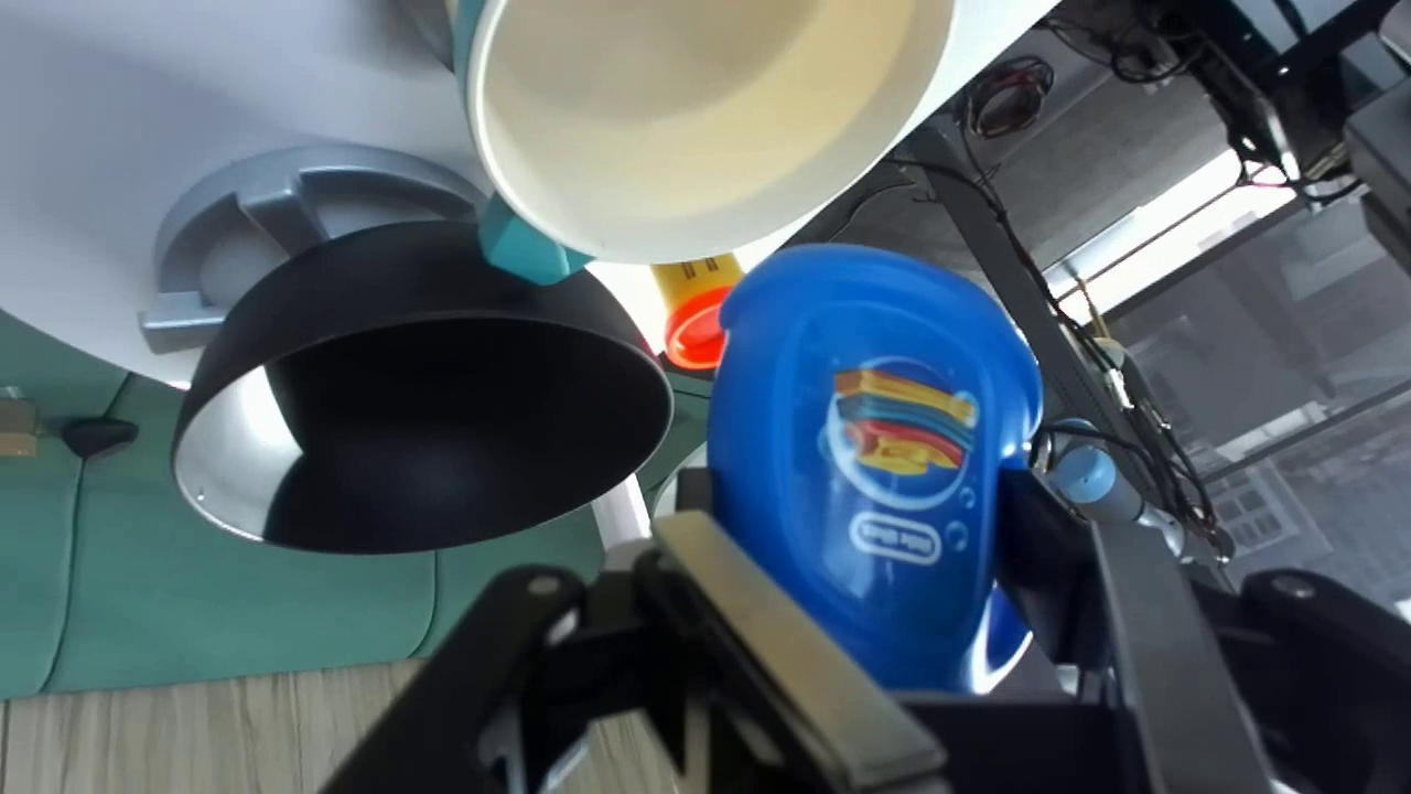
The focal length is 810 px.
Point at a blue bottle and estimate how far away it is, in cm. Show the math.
Pixel: (879, 393)
Edge pixels: (709, 457), (997, 475)
Size in pixels = sqrt((997 - 709)^2 + (475 - 457)^2) = 289 px
Real size: about 5.3 cm
Distance = focal length * real size / size in pixels = 810 * 5.3 / 289 = 14.9 cm
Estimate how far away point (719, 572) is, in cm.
11.1
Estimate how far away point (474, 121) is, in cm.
17.9
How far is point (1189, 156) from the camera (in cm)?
265.8
